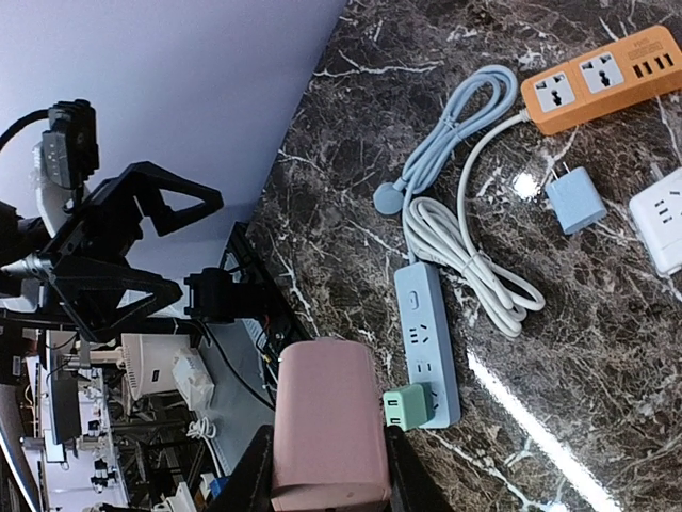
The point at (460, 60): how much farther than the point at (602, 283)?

125 mm

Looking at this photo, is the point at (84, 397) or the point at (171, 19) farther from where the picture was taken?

The point at (84, 397)

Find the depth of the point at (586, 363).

252 mm

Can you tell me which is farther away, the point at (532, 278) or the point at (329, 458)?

The point at (532, 278)

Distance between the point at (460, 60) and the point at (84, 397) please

3859 mm

